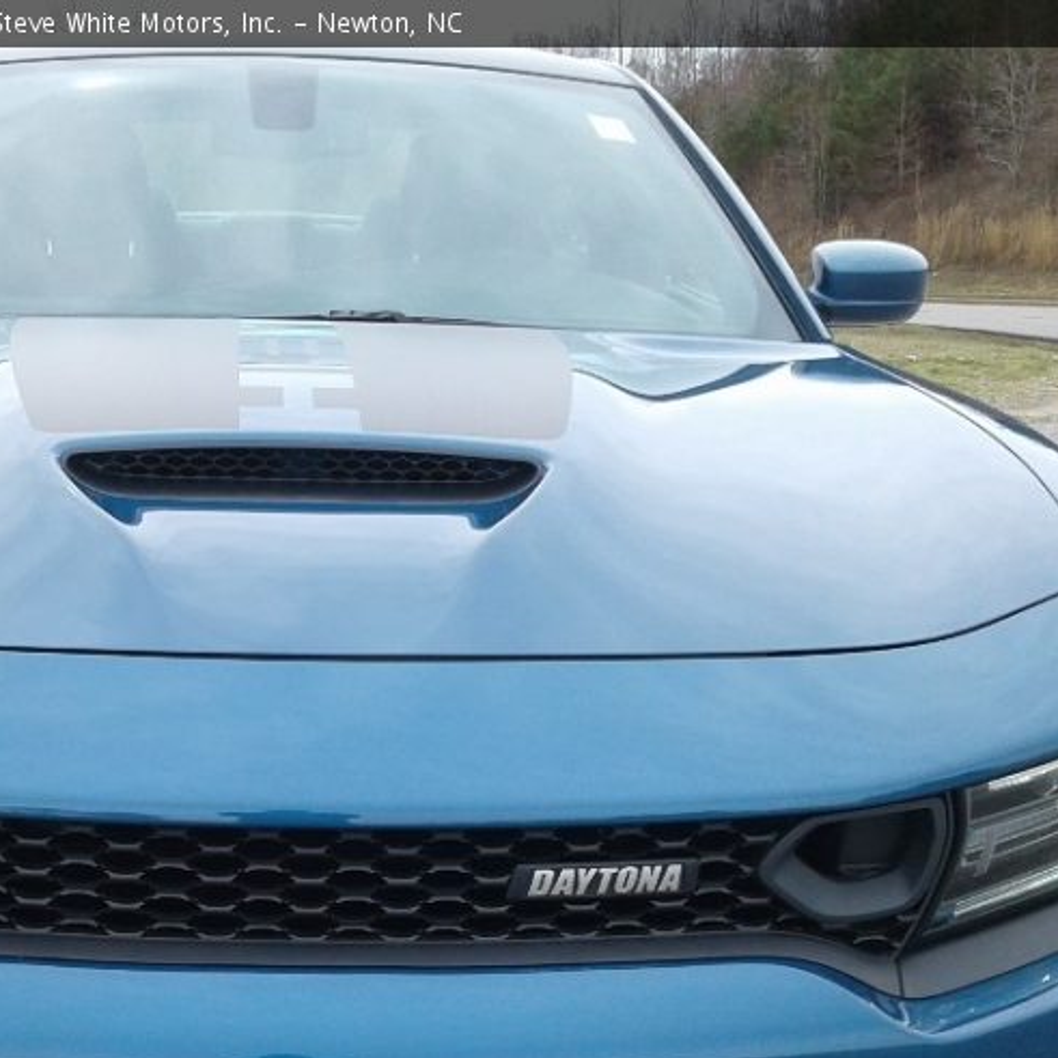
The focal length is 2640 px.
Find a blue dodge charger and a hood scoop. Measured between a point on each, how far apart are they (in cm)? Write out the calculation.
Blue dodge charger: pixel (289, 815), depth ≈ 249.1 cm
Hood scoop: pixel (302, 477), depth ≈ 291.8 cm
Offset across the image ≈ 36.8 cm
Depth offset = 291.8 - 249.1 = 42.7 cm
Straight-line distance = √(offset across the image² + depth offset²) = √(36.8² + 42.7²) = 56.4 cm
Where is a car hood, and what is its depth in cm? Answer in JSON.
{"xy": [65, 567], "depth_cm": 270.7}
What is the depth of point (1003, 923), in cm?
266.4
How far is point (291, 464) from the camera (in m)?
2.935
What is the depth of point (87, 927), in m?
2.525
